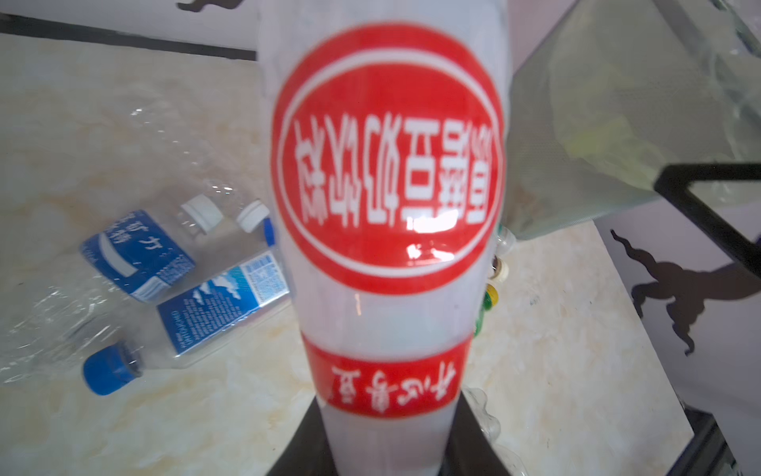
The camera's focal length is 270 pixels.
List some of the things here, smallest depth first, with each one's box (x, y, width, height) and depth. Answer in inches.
- clear plastic bottle: [83, 219, 206, 176]; 8.0 in
- clear plastic bottle: [119, 93, 143, 140]; 11.7 in

